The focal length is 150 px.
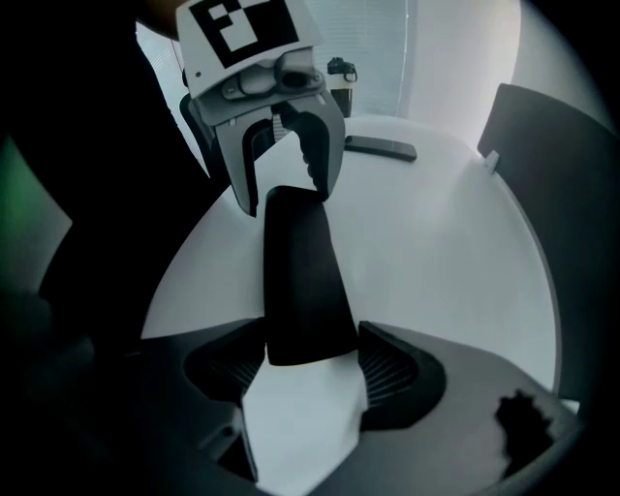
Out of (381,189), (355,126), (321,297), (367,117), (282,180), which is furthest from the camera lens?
(367,117)

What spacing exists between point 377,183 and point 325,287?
0.590ft

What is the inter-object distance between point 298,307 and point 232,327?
4.2 cm

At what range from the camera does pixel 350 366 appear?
0.092m

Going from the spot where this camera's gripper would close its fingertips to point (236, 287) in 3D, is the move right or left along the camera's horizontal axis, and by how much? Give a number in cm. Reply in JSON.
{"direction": "left", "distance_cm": 6.6}

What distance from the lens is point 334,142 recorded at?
0.421 feet

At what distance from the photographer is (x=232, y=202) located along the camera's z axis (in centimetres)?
20.2

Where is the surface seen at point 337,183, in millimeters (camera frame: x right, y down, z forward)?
(40, -91, 206)

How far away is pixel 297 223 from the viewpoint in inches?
5.34

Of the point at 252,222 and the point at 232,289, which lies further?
the point at 252,222

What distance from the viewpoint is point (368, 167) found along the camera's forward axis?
22.3 cm

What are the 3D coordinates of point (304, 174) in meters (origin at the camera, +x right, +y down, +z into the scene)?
(-0.009, -0.115, 0.225)

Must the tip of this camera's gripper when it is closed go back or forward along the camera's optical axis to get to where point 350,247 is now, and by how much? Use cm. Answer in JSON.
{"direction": "forward", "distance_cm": 4.2}

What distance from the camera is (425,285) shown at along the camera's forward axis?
11.7 cm

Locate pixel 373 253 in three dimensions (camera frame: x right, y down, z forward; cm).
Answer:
(6.4, 0.8, 14.2)

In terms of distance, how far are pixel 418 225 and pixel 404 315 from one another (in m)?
0.108

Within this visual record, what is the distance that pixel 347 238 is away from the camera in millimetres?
154

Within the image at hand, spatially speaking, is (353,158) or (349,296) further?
(353,158)

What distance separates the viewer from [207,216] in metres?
0.192

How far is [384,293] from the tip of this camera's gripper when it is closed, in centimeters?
7.5

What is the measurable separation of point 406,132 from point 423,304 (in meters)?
0.485

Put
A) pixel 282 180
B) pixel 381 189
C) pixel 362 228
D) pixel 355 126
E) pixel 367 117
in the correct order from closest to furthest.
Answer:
pixel 362 228 < pixel 381 189 < pixel 282 180 < pixel 355 126 < pixel 367 117

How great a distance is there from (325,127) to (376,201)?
11.0 cm

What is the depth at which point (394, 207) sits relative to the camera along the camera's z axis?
0.560ft

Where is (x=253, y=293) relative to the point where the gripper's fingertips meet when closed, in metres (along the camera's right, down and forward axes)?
(-0.047, -0.007, 0.024)

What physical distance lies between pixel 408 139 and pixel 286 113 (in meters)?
0.374

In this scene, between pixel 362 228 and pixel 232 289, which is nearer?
pixel 232 289
